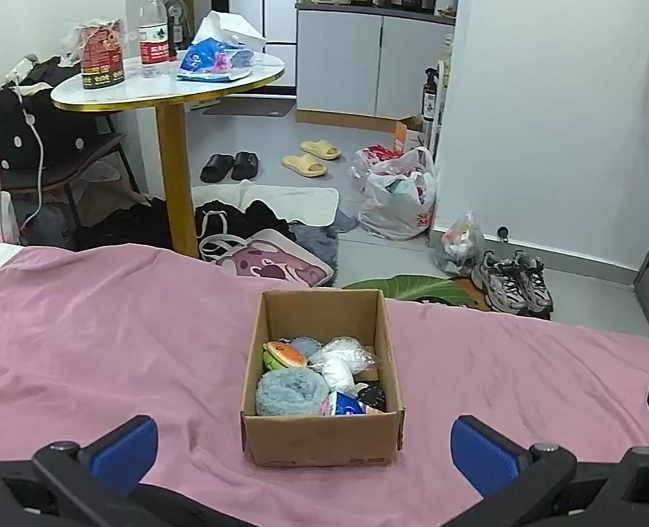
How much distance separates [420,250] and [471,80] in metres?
0.641

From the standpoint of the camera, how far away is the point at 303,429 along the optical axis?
0.402 m

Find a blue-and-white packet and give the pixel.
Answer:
[345, 406]

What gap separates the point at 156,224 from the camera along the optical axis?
4.554 ft

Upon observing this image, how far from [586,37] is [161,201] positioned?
65.49 inches

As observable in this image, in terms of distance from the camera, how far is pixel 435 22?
2205 millimetres

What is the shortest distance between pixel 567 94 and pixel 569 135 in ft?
0.473

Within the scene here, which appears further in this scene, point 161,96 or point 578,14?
point 578,14

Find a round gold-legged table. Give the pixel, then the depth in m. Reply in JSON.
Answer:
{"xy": [172, 85], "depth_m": 0.816}

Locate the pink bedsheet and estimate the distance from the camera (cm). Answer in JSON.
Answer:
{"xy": [70, 345], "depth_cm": 57.0}

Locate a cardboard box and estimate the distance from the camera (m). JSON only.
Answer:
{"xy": [318, 448], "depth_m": 0.420}

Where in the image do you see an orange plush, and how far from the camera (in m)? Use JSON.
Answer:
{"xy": [285, 355], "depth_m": 0.513}

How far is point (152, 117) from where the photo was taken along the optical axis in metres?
1.654

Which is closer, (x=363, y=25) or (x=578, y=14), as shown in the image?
(x=578, y=14)

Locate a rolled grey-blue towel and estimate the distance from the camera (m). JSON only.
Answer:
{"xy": [291, 391], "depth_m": 0.454}

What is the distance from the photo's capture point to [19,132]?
109.5 cm

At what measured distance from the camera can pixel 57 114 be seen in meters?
1.135

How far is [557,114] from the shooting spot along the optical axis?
130.3 centimetres

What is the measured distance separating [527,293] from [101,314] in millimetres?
1225

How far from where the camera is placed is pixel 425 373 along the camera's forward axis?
0.569m

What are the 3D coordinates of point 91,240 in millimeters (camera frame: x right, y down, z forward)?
(-768, -93, 1354)

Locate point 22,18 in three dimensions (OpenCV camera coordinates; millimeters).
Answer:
(-1030, -900, 1134)

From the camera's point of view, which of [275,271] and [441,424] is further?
[275,271]
